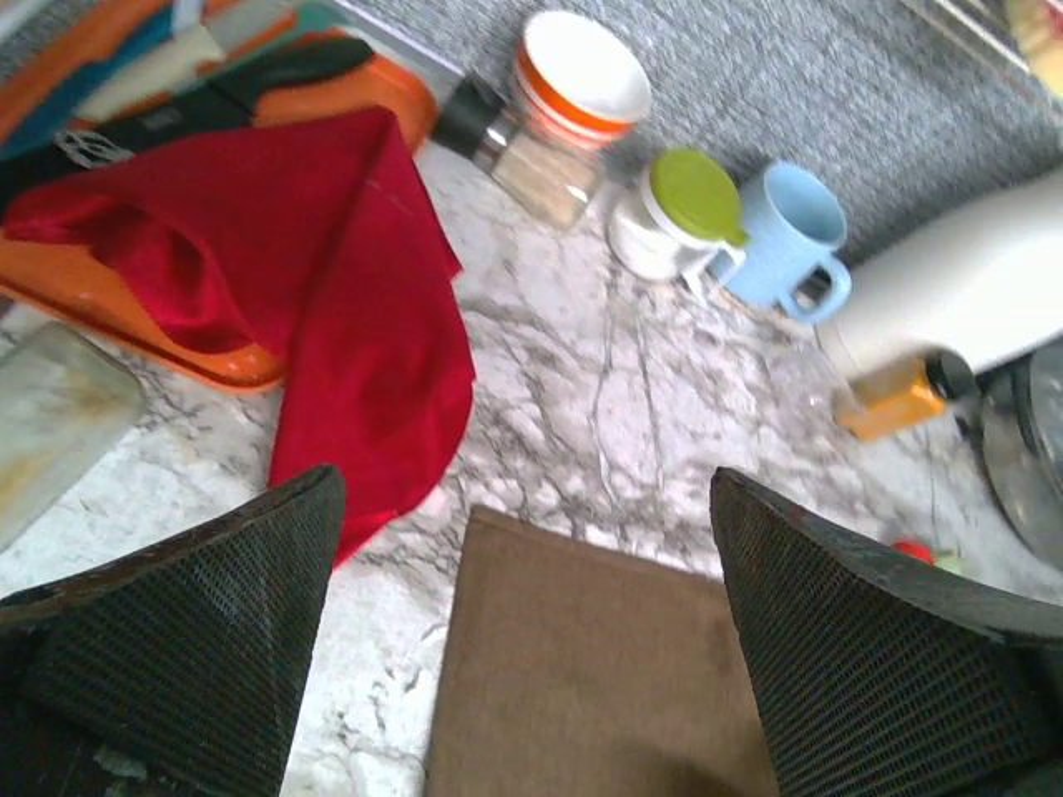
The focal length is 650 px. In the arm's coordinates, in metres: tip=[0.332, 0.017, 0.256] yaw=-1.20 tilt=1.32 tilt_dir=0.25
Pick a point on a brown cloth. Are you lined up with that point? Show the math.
Brown cloth: pixel (595, 679)
Going straight down, the gripper lands at: (324, 602)
Offset right in the image ≈ 0.172 m
Offset up in the image ≈ -0.039 m
Image right, in the arm's axes = (cos(yaw), sin(yaw)) = (cos(-1.20), sin(-1.20)) = (0.362, -0.932)
Image up, in the arm's axes = (-sin(yaw), cos(yaw)) = (0.932, 0.362)
Move = offset right * image right + offset up * image up = 0.172 * (0.362, -0.932) + (-0.039) * (0.932, 0.362) = (0.026, -0.174) m
New position = tip + move = (0.332, 0.017) + (0.026, -0.174) = (0.358, -0.157) m
Distance to move = sqrt(0.026^2 + (-0.174)^2) = 0.176 m
Lined up (within 0.02 m)? 0.176 >= 0.02, so no
